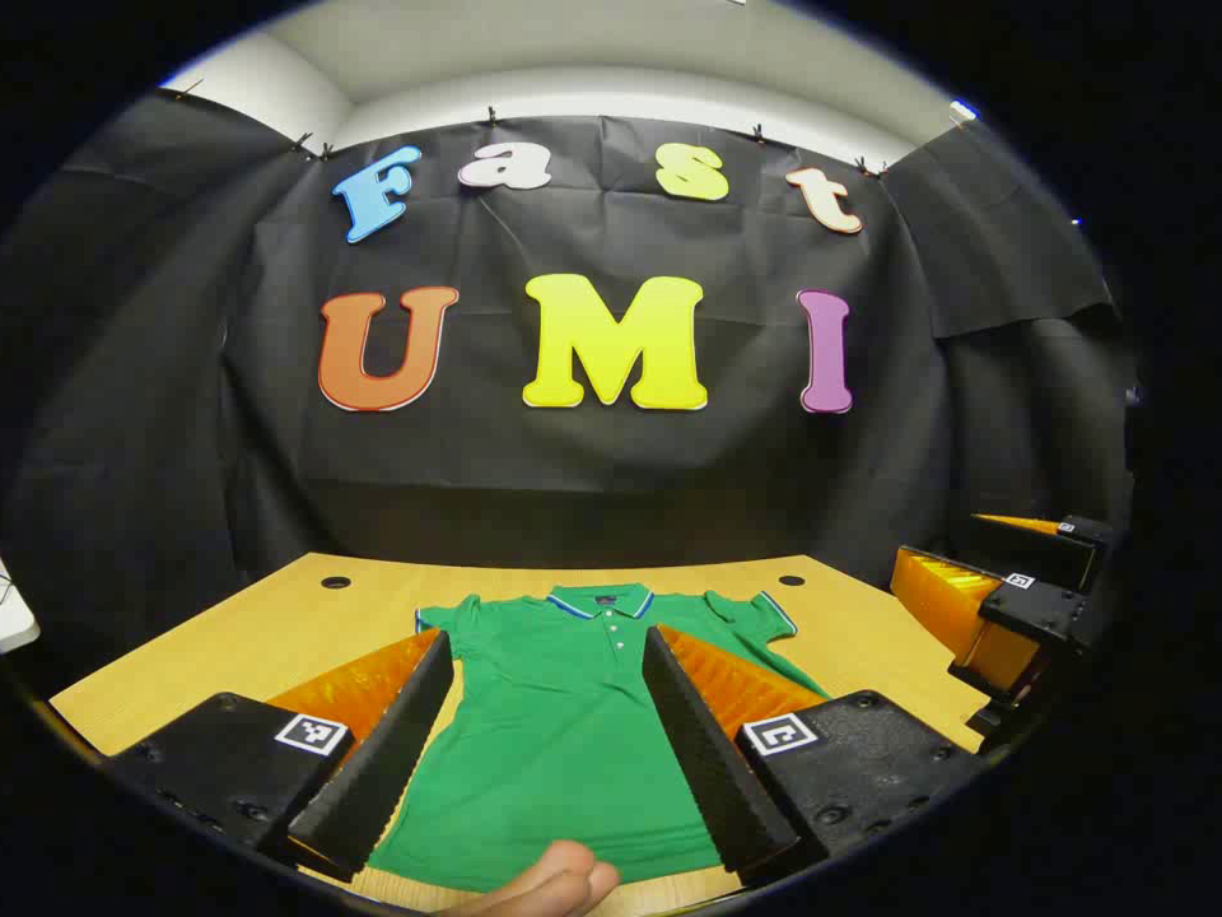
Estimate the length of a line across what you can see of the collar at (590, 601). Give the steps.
Physical size ~ 15.7 cm
Edge pixels: (547, 601), (651, 601)
Size in pixels = 651 - 547 = 104 px
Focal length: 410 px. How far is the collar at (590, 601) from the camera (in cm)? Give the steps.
Distance = focal length * physical size / size in pixels = 410 * 15.7 / 104 = 61.9 cm
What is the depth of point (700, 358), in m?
0.73
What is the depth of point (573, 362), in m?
0.74
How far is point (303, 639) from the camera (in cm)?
40.7
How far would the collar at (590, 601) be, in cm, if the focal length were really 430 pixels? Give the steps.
Distance = focal length * physical size / size in pixels = 430 * 15.7 / 104 = 64.9 cm
